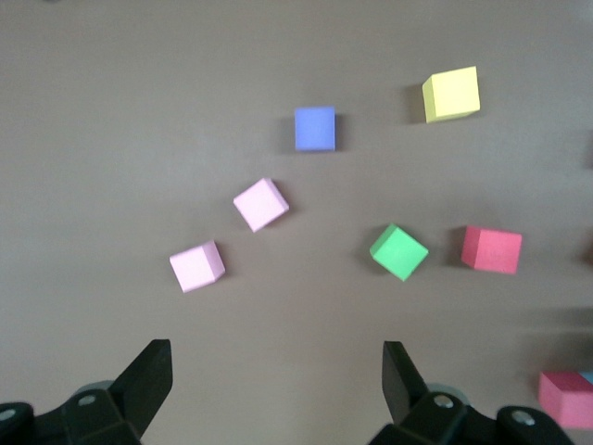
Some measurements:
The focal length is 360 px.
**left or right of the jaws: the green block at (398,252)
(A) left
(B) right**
B

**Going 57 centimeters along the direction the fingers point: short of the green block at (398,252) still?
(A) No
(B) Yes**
A

